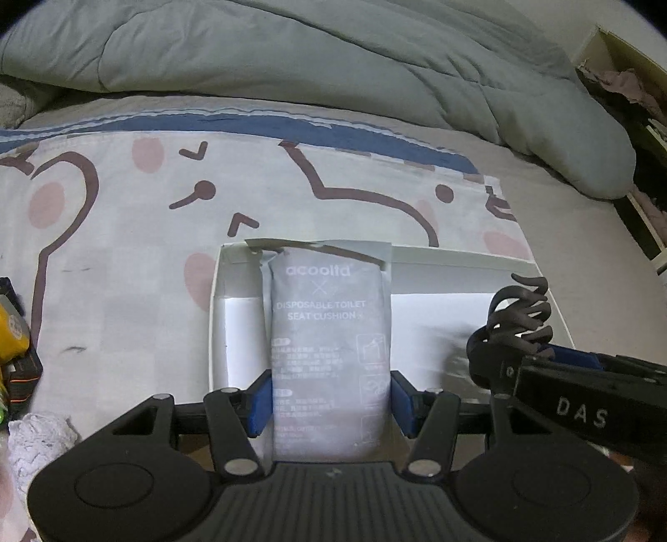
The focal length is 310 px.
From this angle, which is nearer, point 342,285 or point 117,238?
point 342,285

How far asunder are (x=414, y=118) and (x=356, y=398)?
472 millimetres

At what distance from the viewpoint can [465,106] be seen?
1.427 ft

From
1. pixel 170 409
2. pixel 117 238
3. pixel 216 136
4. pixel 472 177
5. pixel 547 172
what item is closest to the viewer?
pixel 170 409

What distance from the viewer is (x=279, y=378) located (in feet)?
0.44

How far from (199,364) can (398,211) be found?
0.710 feet

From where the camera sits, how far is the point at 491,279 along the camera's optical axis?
0.25m

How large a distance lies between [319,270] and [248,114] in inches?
10.58

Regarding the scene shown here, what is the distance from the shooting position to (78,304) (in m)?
0.16

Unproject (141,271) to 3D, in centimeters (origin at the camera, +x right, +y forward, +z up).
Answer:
(-13.0, 18.2, 2.3)

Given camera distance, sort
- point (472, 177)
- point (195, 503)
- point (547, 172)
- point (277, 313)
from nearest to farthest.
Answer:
1. point (195, 503)
2. point (277, 313)
3. point (472, 177)
4. point (547, 172)

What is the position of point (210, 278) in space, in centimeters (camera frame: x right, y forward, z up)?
(-8.3, 19.8, 1.8)

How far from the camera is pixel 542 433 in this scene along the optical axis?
0.224 feet

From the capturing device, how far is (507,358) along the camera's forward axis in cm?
14.7

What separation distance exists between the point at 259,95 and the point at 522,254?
39.6 centimetres

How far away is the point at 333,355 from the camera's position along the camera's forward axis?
0.14 m

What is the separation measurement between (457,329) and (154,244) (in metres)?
0.24

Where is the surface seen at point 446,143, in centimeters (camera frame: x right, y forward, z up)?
(18.1, 42.7, 25.9)

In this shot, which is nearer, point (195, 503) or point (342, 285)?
point (195, 503)

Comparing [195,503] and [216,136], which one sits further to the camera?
[216,136]

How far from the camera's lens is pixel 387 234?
264 millimetres

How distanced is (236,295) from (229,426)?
120 mm

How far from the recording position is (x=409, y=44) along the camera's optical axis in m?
0.35
